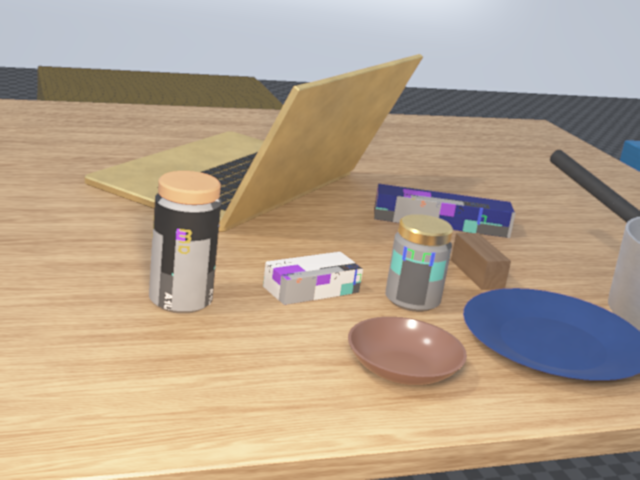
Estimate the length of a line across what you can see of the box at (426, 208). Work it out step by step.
Real size ≈ 18.9 cm
Edge pixels: (375, 201), (513, 220)
Size in pixels = √((513 − 375)² + (220 − 201)²) = 139 px
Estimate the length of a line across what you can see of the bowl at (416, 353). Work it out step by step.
Real size ≈ 11.1 cm
Edge pixels: (348, 336), (462, 365)
Size in pixels = √((462 − 348)² + (365 − 336)²) = 118 px
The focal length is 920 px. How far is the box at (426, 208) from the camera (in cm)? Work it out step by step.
Depth = focal length × real size ÷ size in pixels = 920 × 18.9 ÷ 139 = 125.1 cm
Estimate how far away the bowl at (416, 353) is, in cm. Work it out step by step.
Depth = focal length × real size ÷ size in pixels = 920 × 11.1 ÷ 118 = 86.5 cm
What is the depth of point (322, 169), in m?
1.295
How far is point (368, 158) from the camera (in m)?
1.512
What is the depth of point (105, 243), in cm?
107.2
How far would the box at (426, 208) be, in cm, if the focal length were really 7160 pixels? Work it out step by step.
Depth = focal length × real size ÷ size in pixels = 7160 × 18.9 ÷ 139 = 973.6 cm
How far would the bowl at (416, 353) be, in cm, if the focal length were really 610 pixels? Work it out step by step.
Depth = focal length × real size ÷ size in pixels = 610 × 11.1 ÷ 118 = 57.4 cm
